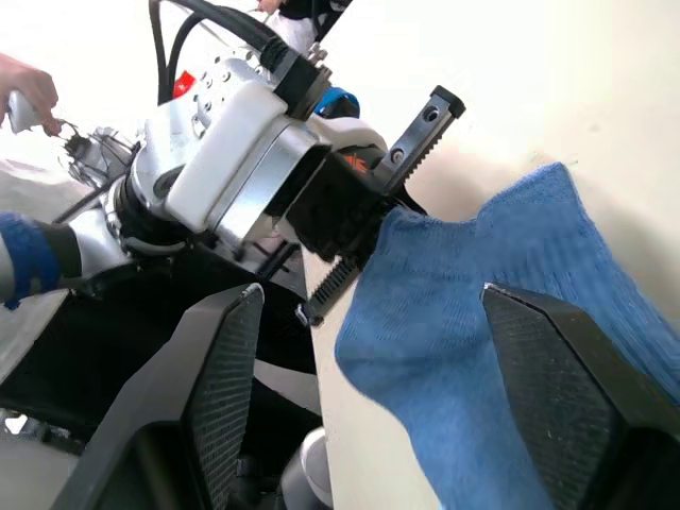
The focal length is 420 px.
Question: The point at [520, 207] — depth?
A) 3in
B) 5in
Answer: B

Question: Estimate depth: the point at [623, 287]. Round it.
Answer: 4in

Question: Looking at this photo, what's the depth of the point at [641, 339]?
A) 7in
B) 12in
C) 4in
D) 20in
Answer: C

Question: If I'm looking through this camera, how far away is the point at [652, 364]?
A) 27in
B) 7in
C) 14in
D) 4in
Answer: D

